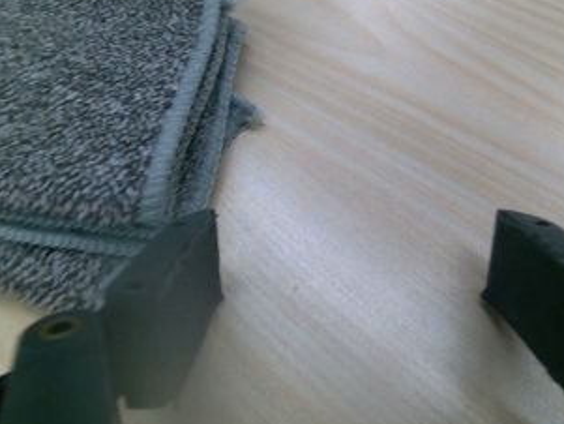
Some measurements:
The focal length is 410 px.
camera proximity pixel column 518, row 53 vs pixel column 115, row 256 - Pixel column 115, row 256
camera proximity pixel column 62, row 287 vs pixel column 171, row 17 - Pixel column 62, row 287
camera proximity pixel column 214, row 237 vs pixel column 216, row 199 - Pixel column 214, row 237
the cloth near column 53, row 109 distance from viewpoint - 11 cm
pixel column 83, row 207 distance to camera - 10 cm
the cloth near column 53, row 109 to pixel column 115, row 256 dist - 5 cm
